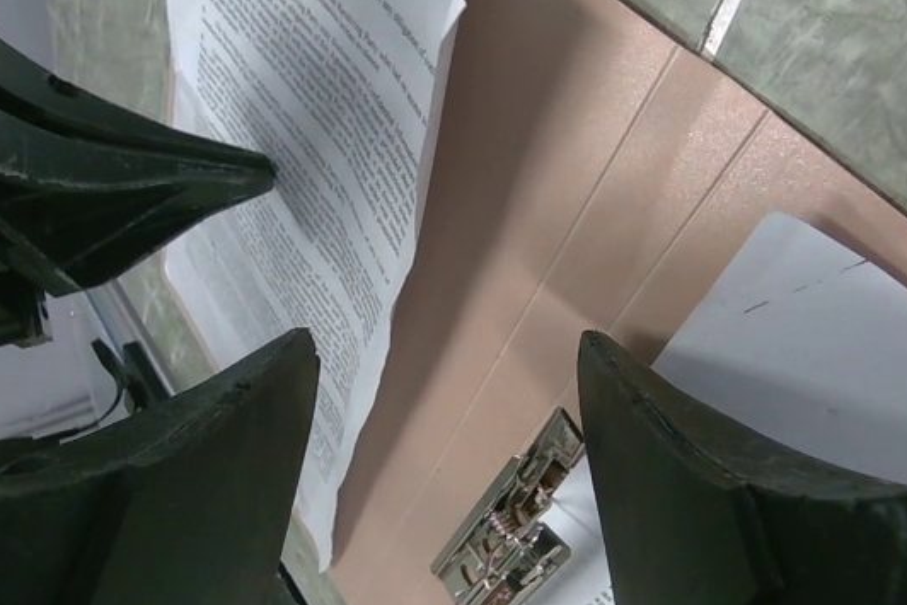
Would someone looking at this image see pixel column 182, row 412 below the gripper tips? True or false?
True
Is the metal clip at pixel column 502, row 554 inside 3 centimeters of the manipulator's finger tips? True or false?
False
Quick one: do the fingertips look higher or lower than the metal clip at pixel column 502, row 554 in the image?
Higher
